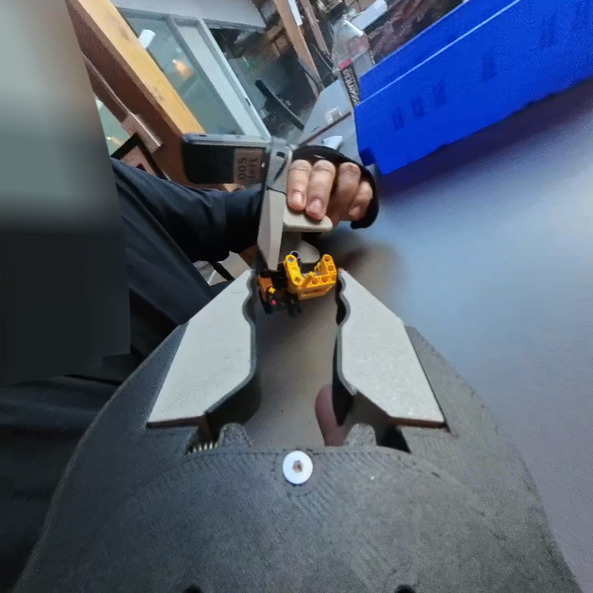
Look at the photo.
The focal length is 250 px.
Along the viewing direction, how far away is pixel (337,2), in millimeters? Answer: It's 4415mm away.
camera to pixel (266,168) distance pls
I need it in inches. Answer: Depth: 9.0in.
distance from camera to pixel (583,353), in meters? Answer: Looks like 0.127m.
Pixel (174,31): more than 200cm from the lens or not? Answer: yes
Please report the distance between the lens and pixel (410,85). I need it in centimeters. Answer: Roughly 28.2cm from the viewpoint.
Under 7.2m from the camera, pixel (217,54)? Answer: yes
